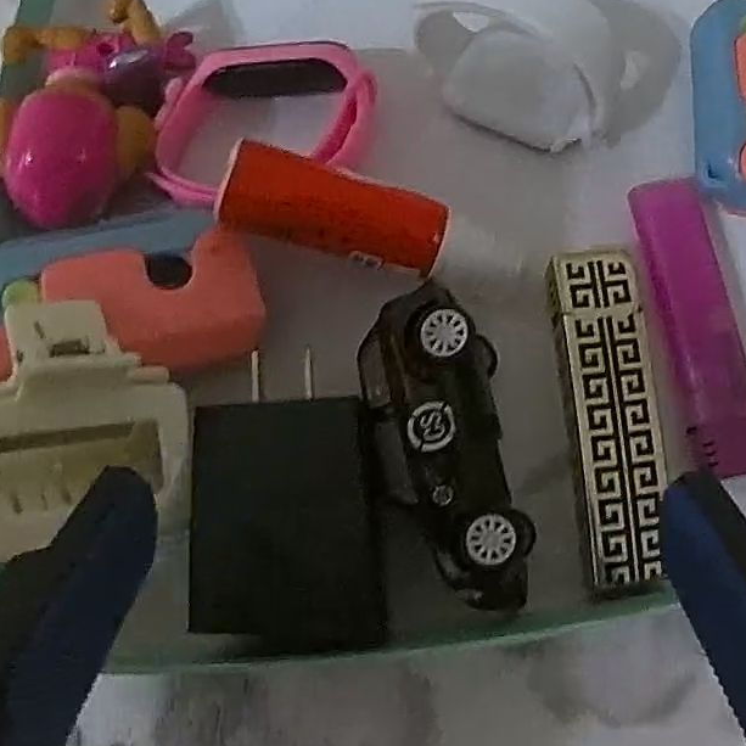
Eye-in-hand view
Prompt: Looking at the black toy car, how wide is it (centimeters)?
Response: 2.7 cm

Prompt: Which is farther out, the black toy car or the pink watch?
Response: the pink watch

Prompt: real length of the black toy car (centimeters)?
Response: 6.8 cm

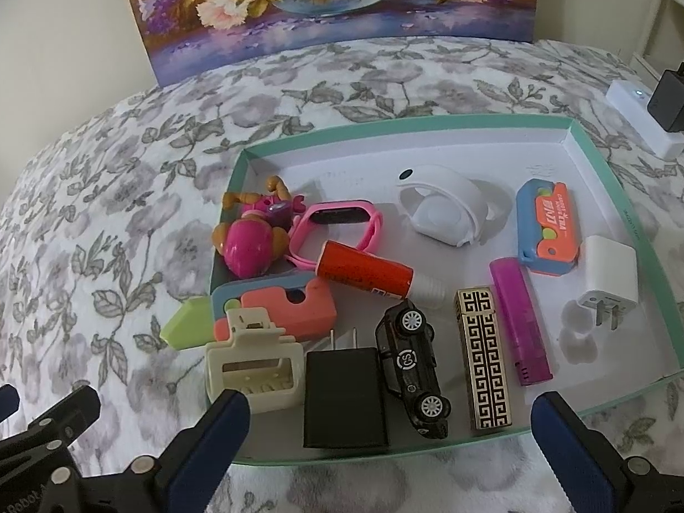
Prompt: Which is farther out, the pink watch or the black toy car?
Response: the pink watch

